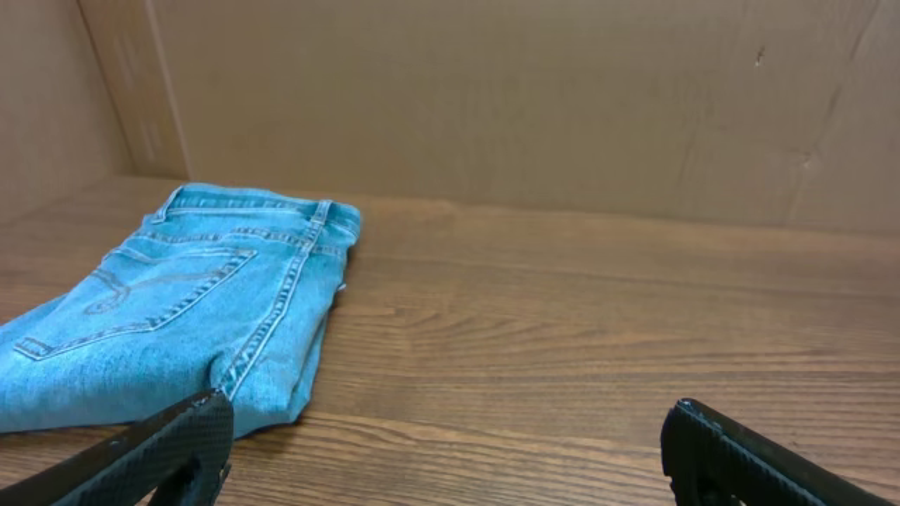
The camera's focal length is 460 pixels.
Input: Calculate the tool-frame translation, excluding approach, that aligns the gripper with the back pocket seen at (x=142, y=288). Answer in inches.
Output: Go 8.9in to the left and 3.8in down.
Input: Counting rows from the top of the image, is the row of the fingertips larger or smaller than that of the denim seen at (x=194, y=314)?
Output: The row number is larger for the fingertips.
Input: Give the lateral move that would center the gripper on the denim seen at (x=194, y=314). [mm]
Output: That's 172mm to the left.
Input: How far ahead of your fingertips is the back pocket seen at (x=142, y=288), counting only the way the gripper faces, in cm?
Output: Roughly 21.4cm.
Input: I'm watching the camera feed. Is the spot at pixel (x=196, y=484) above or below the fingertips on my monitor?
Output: In the photo, the spot at pixel (x=196, y=484) is below the fingertips.
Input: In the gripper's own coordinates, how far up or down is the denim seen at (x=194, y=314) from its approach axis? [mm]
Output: Go 99mm down.
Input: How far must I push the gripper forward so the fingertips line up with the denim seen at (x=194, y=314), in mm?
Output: Roughly 186mm ahead of the tips.
